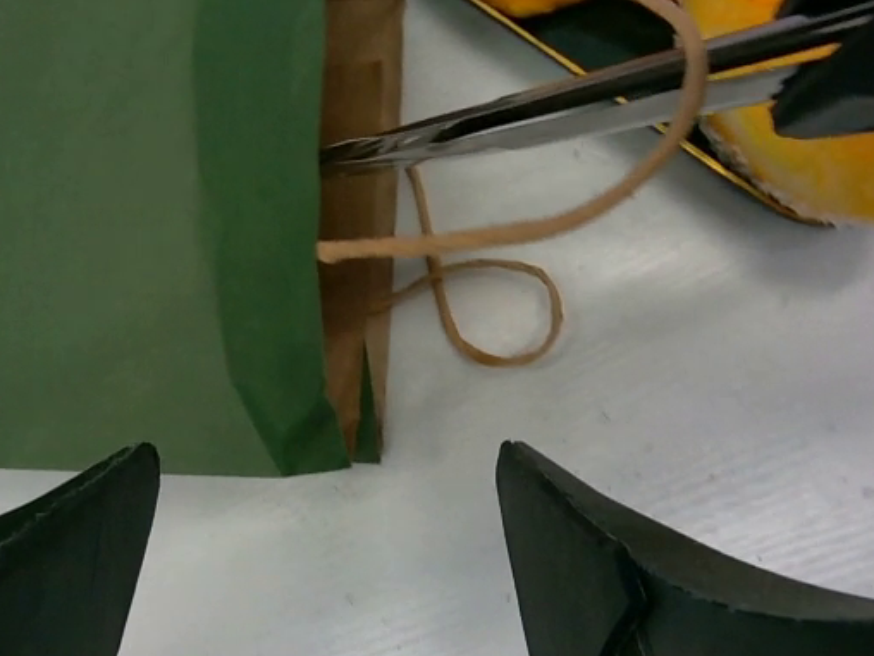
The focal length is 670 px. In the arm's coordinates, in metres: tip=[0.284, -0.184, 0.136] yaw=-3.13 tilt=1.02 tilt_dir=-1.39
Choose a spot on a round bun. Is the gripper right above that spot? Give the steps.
Round bun: pixel (854, 178)
Where the gripper would land: (429, 453)
Error right in the image ≈ 0.138 m
Error up in the image ≈ 0.082 m
Image right, in the arm's axes = (cos(yaw), sin(yaw)) = (cos(-3.13), sin(-3.13)) = (-1.000, -0.012)
Image up, in the arm's axes = (-sin(yaw), cos(yaw)) = (0.012, -1.000)
Move = error right * image right + error up * image up = 0.138 * (-1.000, -0.012) + 0.082 * (0.012, -1.000) = (-0.137, -0.084) m
New position = tip + move = (0.284, -0.184) + (-0.137, -0.084) = (0.147, -0.268) m
Length of the move = sqrt((-0.137)^2 + (-0.084)^2) = 0.161 m
Lined up (within 0.02 m)? 0.161 >= 0.02, so no
